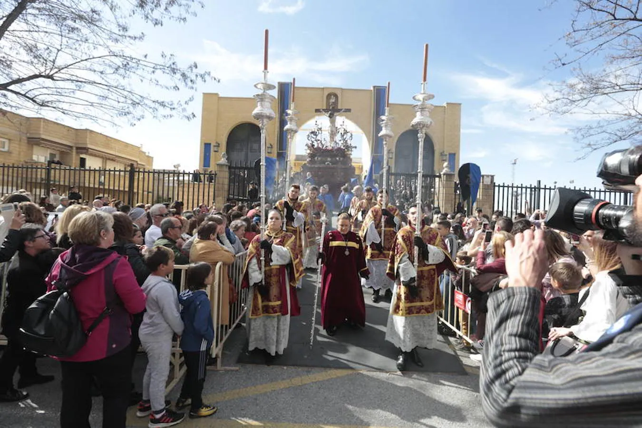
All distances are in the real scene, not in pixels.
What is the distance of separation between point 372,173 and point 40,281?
15.0 m

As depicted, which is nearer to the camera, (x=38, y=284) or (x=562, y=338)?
(x=562, y=338)

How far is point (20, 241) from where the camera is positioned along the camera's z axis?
3.63 m

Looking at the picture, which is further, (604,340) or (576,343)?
(576,343)

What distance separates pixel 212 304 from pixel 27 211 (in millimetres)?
2104

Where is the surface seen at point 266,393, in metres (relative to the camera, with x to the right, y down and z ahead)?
(-0.54, 1.79, 3.97)

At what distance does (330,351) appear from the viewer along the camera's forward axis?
16.8 ft

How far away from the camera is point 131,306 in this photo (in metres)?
2.75

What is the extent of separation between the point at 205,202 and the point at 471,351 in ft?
61.0

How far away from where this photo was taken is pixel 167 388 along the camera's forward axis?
154 inches

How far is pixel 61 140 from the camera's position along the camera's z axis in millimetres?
29094

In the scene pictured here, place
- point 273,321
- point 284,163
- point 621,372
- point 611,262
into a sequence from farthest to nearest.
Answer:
point 284,163, point 273,321, point 611,262, point 621,372

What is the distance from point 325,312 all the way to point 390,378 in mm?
1532

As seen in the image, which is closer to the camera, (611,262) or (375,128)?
(611,262)

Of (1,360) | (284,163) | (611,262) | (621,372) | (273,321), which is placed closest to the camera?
(621,372)

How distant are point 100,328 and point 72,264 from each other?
0.47 meters

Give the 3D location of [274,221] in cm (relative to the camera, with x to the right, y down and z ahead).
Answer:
(-60, 10, 512)

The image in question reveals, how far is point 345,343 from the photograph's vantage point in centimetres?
541

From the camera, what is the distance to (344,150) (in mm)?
21734

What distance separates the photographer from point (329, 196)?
1490 centimetres

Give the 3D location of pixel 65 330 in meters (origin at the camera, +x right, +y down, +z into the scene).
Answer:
(-1.60, 0.73, 2.51)

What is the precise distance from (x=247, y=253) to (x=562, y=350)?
358 cm

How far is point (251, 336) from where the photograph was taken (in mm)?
4828
